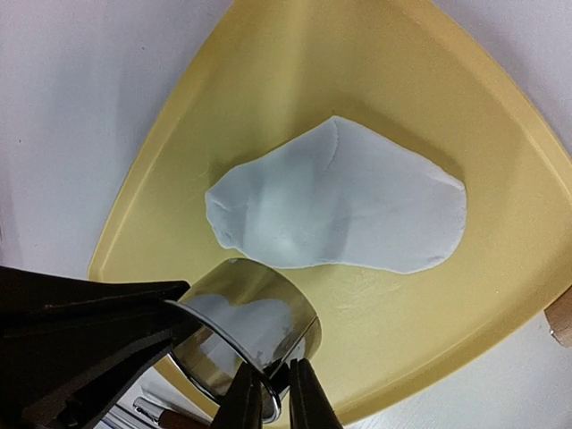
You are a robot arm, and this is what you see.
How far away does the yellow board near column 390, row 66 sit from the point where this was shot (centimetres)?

The yellow board near column 390, row 66 sits about 12.4 centimetres away.

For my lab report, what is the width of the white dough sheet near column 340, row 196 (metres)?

0.074 metres or so.

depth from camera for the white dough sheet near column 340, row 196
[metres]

Looks like 0.147 metres.

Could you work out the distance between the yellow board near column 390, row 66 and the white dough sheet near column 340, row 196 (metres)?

Just about 0.067 metres.

